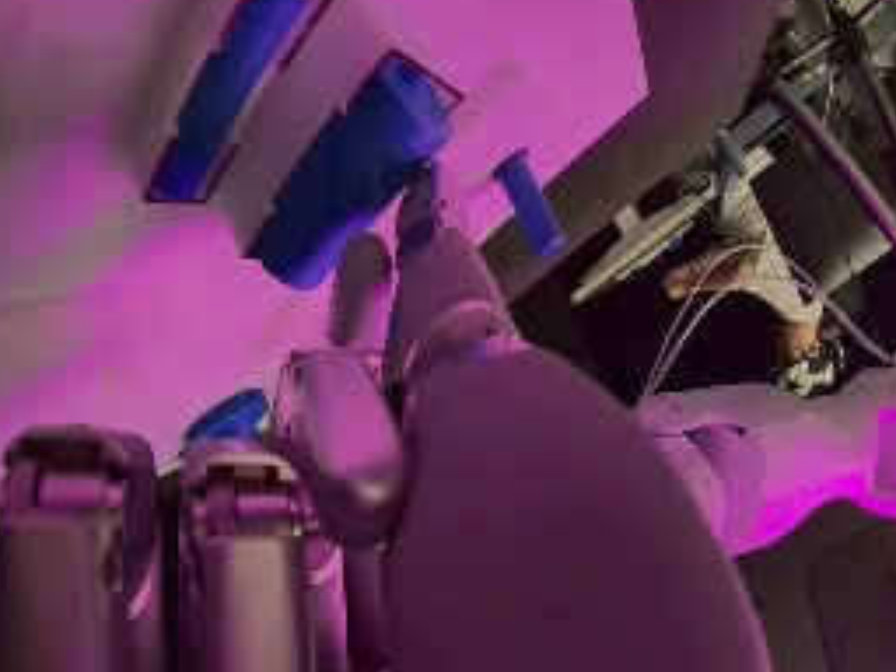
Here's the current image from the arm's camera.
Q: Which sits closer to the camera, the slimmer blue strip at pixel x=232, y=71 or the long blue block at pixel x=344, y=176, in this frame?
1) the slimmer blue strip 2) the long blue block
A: 1
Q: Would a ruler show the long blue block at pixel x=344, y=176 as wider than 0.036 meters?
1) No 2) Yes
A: 1
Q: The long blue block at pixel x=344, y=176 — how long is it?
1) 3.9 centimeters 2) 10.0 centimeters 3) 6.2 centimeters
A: 3
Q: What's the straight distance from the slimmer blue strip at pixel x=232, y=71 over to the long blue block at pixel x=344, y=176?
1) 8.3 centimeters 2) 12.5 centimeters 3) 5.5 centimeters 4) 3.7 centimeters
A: 4
